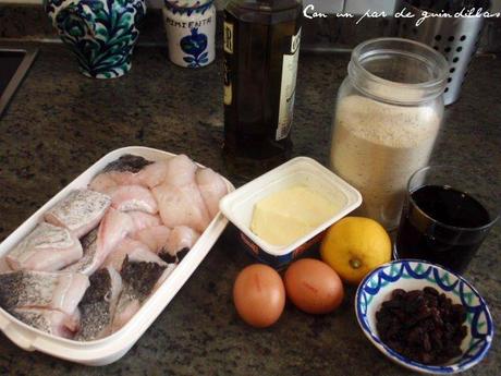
1. Distance of the glass jar with flour at <387, 121> from camera < 200 cm?
Options: Yes | No
Yes
2. Give me the depth of the plastic tub of butter at <279, 183>.
Options: 45.4 cm | 77.0 cm
77.0 cm
3. Straight-line distance, the glass jar with flour at <387, 121> to the butter block at <291, 214>?
Options: 22.7 cm | 12.6 cm | 3.9 cm | 7.0 cm
12.6 cm
